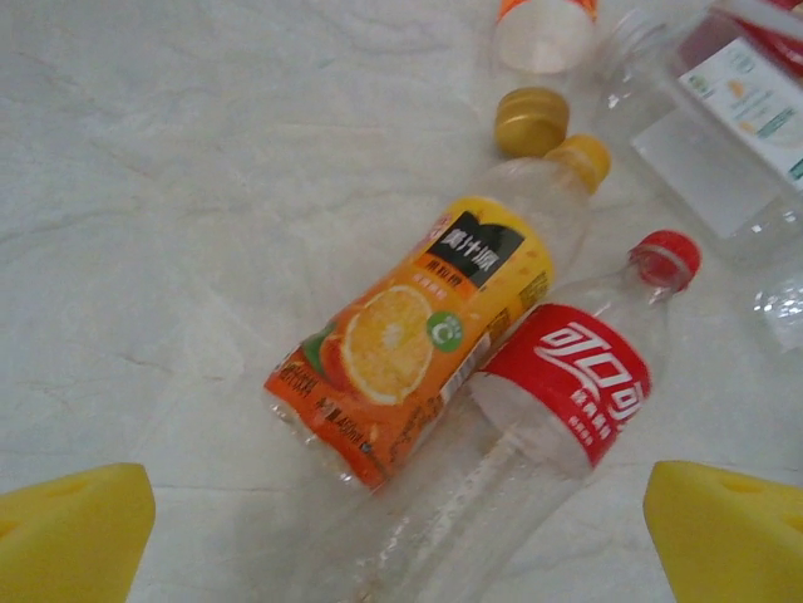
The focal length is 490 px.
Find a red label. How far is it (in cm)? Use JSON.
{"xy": [565, 354], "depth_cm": 19.3}
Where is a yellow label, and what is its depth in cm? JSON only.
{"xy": [369, 382], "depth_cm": 17.8}
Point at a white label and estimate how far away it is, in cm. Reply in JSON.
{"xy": [743, 88], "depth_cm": 27.0}
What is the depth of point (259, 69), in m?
0.29
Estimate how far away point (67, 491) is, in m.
0.08
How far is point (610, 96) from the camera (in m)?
0.30
